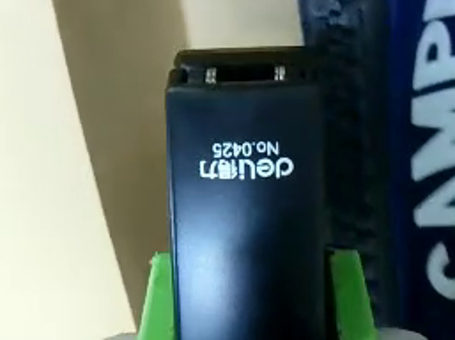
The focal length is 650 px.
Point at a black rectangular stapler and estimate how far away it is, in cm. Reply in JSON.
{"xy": [245, 213], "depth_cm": 11.4}
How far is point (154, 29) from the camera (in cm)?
28.8
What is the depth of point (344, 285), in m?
0.132
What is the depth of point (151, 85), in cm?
28.7
